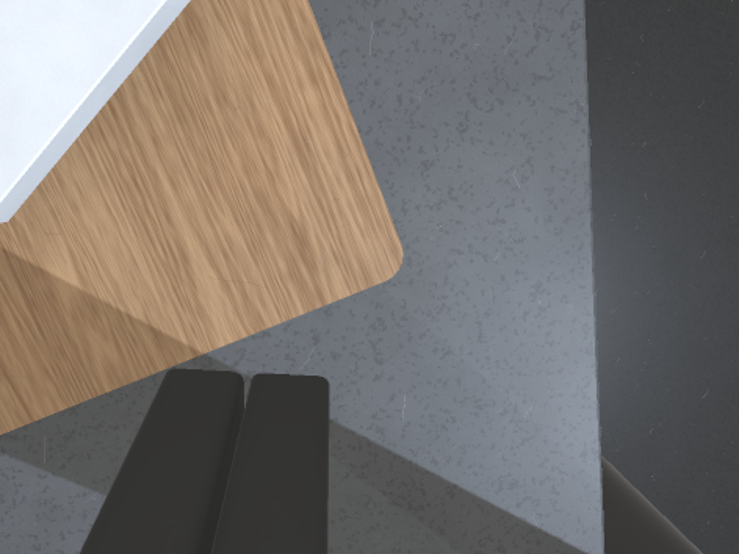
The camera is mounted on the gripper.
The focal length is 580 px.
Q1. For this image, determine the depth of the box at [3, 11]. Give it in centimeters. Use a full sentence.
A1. The range from the camera to the box at [3, 11] is 18.5cm.

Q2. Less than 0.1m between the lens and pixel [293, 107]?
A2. No

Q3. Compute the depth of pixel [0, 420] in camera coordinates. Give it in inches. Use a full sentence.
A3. The distance between the lens and pixel [0, 420] is 9.2in.

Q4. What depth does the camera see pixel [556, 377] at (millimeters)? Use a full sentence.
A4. The distance between the lens and pixel [556, 377] is 258mm.

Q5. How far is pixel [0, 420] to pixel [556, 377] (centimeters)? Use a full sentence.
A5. The vector from pixel [0, 420] to pixel [556, 377] has a length of 23.5cm.

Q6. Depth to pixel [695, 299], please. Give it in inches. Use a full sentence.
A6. Pixel [695, 299] has a depth from the camera of 38.4in.

